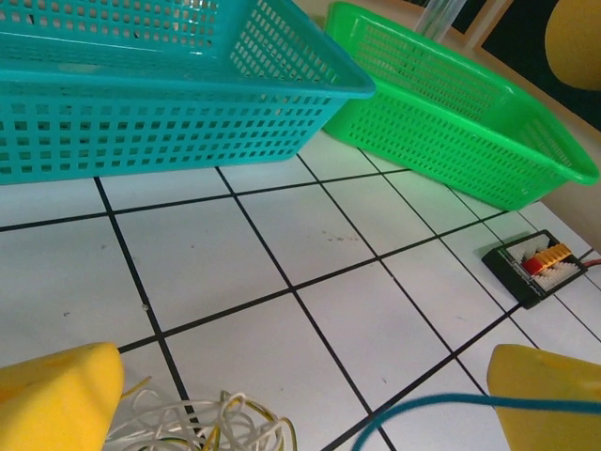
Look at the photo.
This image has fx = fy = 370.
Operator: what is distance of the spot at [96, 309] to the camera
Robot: 21.4 cm.
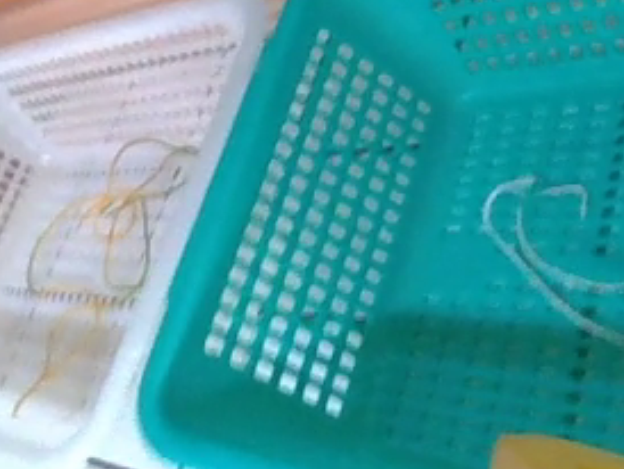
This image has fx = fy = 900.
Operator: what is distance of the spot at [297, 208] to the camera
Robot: 41.3 cm.
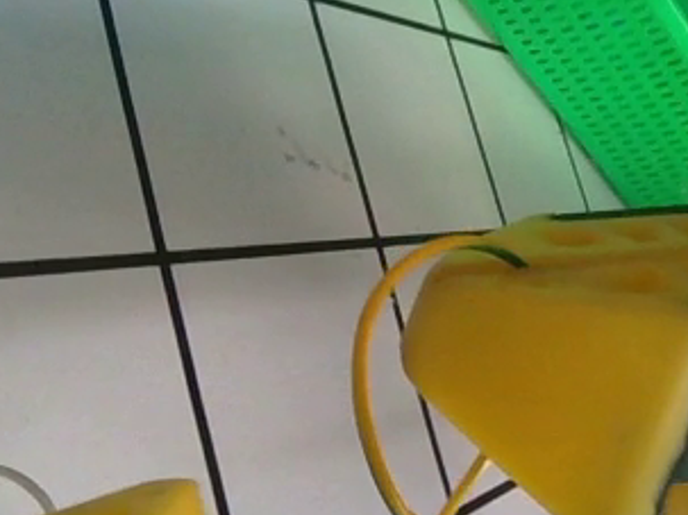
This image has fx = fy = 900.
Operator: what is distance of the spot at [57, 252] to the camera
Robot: 22.8 cm.
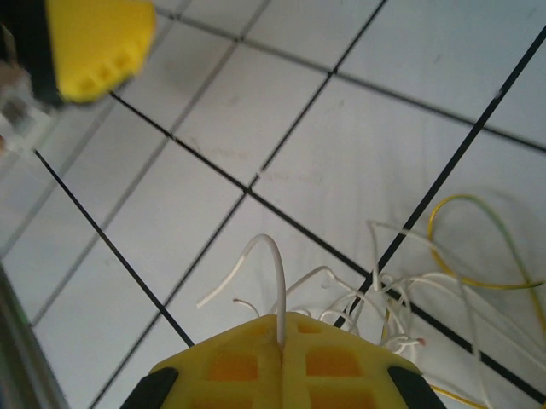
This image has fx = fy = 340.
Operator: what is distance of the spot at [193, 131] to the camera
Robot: 27.2 cm.
